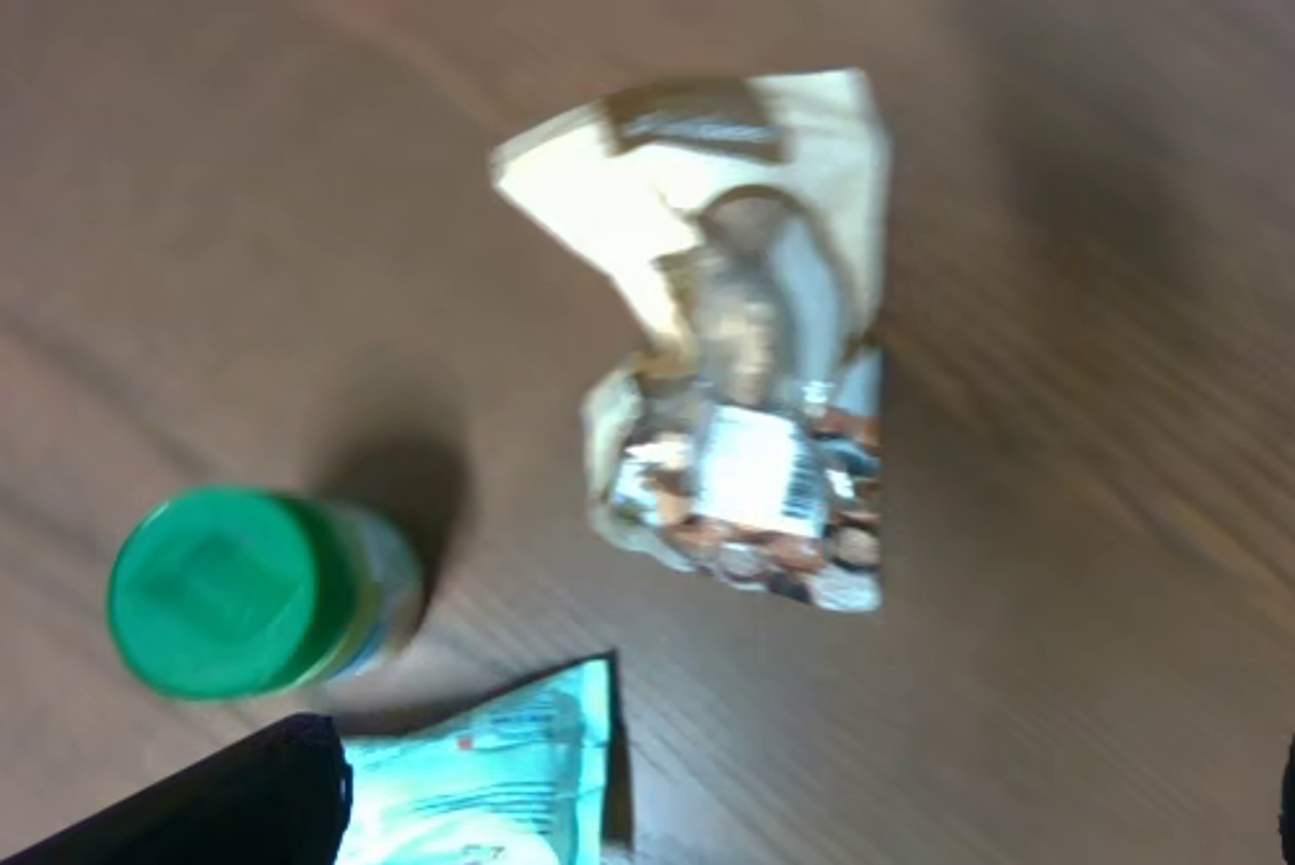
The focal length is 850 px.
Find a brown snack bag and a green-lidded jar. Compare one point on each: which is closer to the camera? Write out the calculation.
Brown snack bag: at (707, 180), depth ≈ 30.2 cm
Green-lidded jar: at (263, 598), depth ≈ 25.2 cm
Depths: 25.2 < 30.2
Closer: green-lidded jar
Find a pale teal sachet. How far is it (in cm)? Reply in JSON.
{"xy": [476, 790], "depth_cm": 27.8}
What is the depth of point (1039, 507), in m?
0.33
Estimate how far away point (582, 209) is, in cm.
30.9
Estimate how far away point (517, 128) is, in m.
0.36
